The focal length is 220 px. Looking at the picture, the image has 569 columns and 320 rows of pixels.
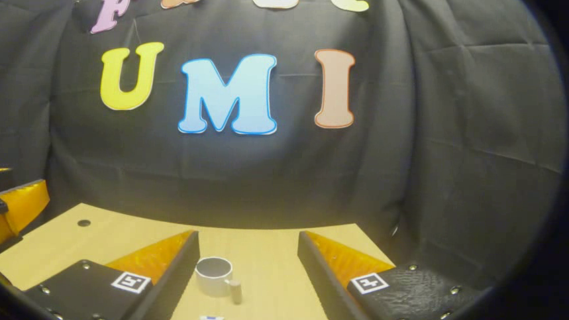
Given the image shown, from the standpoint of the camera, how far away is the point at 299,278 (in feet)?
1.53

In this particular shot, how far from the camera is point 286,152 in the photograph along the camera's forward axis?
28.21 inches

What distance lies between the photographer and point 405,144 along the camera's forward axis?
77.0cm

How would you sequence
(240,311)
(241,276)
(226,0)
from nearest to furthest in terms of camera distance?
(240,311) < (241,276) < (226,0)

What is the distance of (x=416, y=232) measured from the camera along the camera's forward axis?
693 mm

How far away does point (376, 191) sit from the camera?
808 mm

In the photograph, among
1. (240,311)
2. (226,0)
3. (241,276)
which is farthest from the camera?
(226,0)

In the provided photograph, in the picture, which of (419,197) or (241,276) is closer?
(241,276)

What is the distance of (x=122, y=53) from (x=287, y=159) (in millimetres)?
820

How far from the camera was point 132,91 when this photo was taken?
0.64 m

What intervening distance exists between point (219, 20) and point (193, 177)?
685 millimetres

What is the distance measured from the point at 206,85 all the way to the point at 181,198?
1.537 feet

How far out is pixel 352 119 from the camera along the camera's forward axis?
0.74 m

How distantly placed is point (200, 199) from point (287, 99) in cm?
48.8

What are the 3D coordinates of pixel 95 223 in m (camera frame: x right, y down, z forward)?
(-0.613, 0.256, 0.488)

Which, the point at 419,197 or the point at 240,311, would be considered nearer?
the point at 240,311

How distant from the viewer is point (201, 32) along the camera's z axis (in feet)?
2.14

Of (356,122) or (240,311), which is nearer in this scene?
(240,311)

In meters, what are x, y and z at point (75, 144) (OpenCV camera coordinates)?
(-0.864, -0.069, 0.598)

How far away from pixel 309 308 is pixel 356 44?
943 mm

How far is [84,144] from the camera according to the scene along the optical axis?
0.61m

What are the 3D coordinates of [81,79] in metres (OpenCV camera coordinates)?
(-0.841, -0.391, 0.560)

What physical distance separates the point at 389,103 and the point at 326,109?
0.895ft
